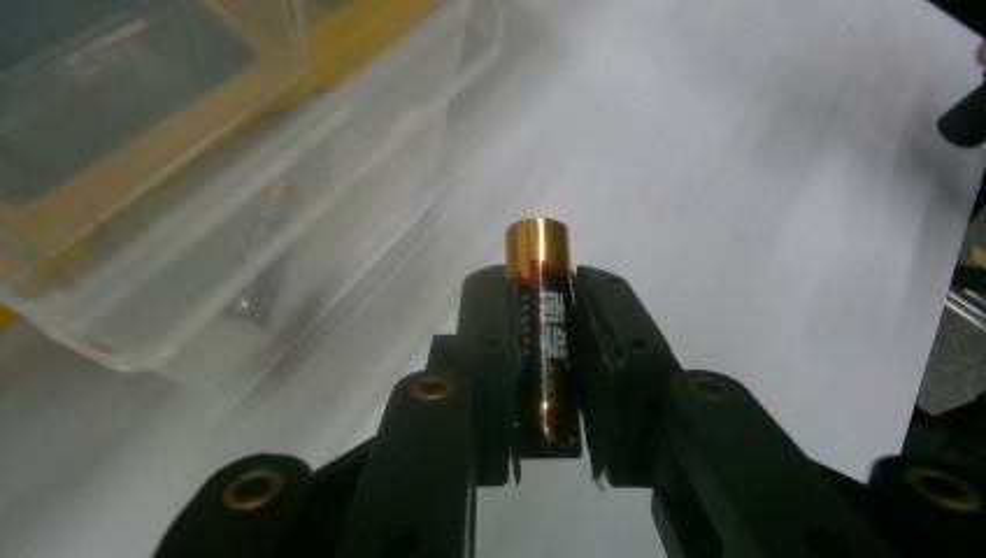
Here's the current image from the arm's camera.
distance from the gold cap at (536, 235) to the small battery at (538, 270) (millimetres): 8
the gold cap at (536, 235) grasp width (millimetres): 11
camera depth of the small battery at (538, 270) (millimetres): 94
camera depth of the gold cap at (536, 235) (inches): 3.9
